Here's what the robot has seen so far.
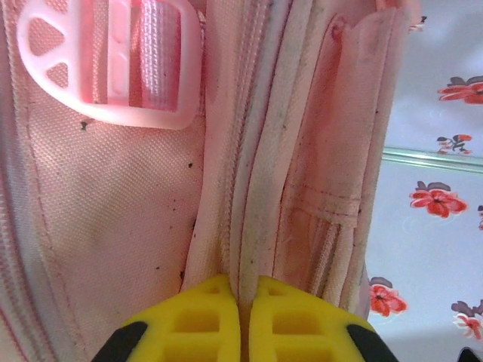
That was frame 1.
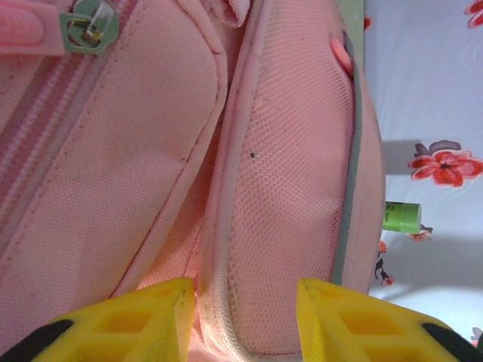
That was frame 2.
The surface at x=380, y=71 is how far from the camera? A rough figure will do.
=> about 60 cm
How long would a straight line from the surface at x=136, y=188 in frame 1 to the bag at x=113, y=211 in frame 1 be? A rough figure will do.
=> about 1 cm
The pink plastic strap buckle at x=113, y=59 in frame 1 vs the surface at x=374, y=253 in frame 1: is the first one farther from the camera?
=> no
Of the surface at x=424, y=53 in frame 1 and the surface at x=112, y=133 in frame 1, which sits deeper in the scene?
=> the surface at x=424, y=53 in frame 1
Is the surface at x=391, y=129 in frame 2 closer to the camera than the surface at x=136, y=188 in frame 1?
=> no
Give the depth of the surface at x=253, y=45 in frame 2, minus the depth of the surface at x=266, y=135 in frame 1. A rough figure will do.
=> 4 cm
